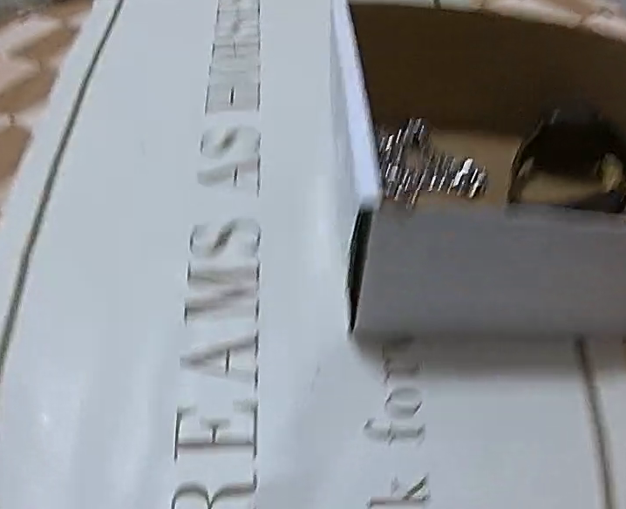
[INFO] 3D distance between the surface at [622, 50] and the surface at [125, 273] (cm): 24
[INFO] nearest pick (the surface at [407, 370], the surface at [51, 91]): surface at [407, 370]
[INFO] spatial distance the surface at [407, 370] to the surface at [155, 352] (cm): 9
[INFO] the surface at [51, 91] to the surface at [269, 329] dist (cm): 21
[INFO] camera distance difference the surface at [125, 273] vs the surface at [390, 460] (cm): 4
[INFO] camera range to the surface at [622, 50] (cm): 21
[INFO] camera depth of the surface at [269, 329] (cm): 19
